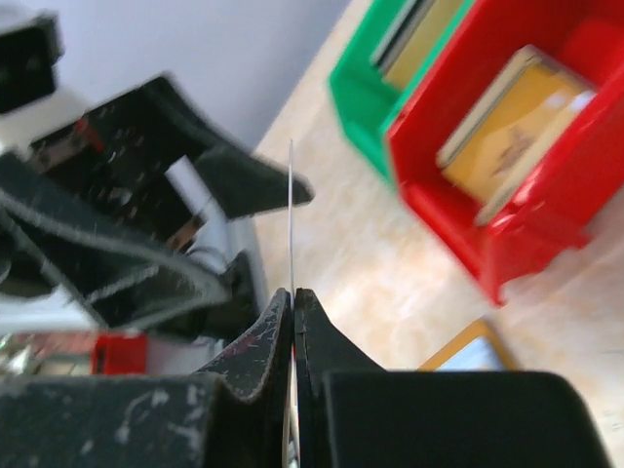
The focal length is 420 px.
viewer distance to the point at (337, 177) (metres)	0.469
the point at (52, 73) z distance from camera (metres)	0.223
distance the point at (52, 73) to the point at (30, 107) (metres)	0.022
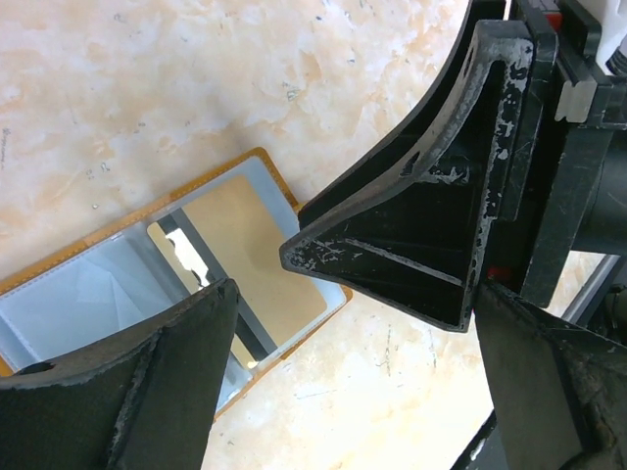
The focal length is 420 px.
viewer distance to the point at (472, 389) (metres)	0.298
the point at (225, 62) z distance from camera (metres)	0.244
distance the point at (52, 338) to the point at (57, 51) (metres)	0.129
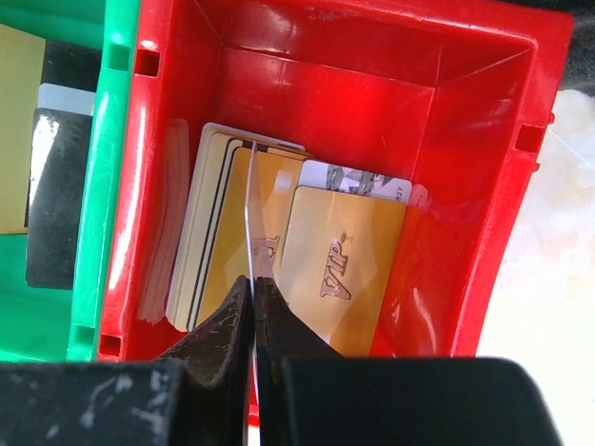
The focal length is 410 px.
viewer distance to the point at (585, 104) (metres)	0.198
the point at (74, 25) z distance from camera (metres)	0.179
distance the point at (585, 104) to the point at (486, 218) (metres)	0.117
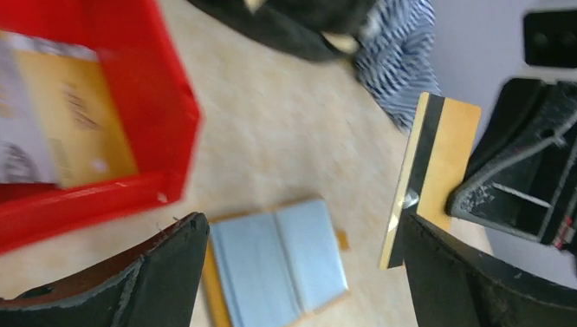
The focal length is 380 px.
viewer distance to the point at (217, 50) (metres)	0.363
the point at (438, 76) z distance from camera (metres)	0.841
distance the point at (438, 76) to the point at (163, 47) (metres)	0.757
